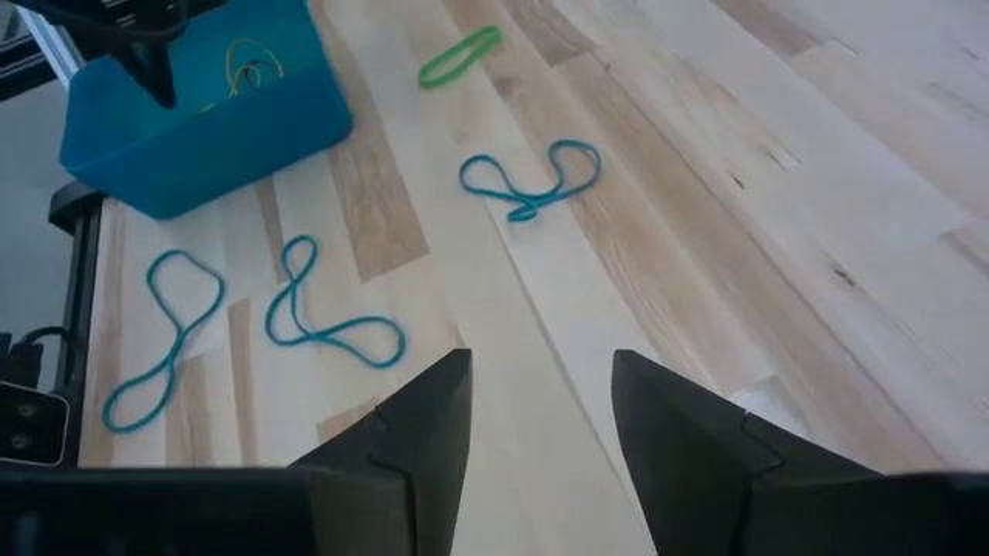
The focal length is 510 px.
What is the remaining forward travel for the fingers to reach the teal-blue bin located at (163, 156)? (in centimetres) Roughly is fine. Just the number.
24
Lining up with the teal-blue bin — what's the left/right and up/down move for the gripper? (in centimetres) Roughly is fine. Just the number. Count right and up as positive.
[-23, 2]
